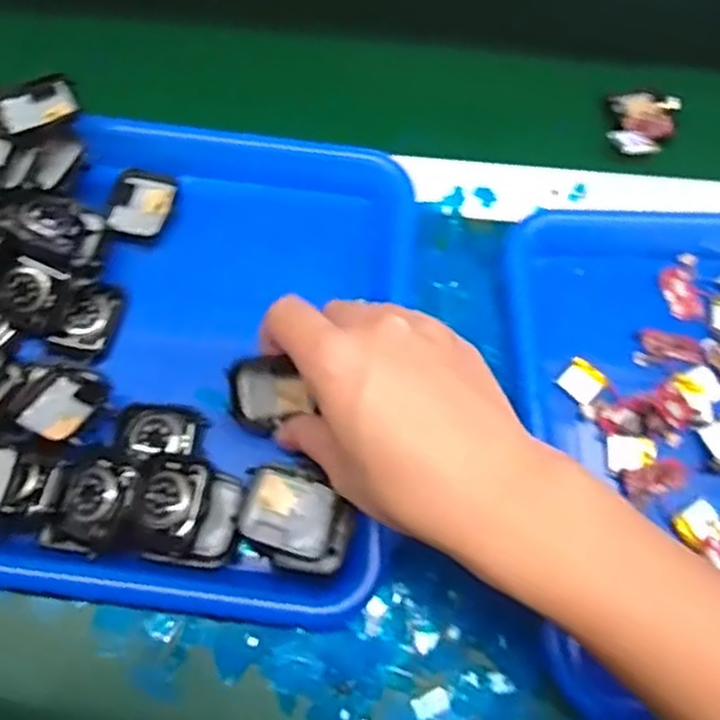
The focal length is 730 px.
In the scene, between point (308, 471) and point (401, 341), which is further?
point (308, 471)

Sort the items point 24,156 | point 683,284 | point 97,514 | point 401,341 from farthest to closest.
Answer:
point 683,284 > point 24,156 > point 97,514 > point 401,341

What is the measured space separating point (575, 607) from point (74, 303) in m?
0.275

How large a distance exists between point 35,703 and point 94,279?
199 mm

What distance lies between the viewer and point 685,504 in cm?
37.7

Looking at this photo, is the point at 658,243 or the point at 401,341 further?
the point at 658,243

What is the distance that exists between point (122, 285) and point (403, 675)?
0.789 ft

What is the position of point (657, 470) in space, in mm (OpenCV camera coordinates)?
(146, 51, 378)

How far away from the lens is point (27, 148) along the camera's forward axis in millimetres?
375

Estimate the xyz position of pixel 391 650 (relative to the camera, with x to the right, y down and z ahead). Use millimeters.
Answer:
(14, 129, 356)

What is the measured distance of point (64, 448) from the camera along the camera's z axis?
35.0 cm

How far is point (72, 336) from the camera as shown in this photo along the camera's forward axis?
0.381 meters

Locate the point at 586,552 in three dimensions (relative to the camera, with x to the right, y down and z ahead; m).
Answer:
(0.079, 0.065, 0.271)

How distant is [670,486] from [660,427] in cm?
2.9

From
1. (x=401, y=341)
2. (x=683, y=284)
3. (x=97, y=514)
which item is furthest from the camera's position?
(x=683, y=284)

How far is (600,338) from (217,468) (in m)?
0.216

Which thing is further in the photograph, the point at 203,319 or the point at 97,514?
the point at 203,319

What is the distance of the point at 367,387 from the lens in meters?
0.286

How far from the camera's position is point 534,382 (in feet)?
1.269

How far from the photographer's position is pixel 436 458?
28.7 centimetres

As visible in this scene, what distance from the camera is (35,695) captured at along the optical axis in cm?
35.4

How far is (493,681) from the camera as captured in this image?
13.92 inches

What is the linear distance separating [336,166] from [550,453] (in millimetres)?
206
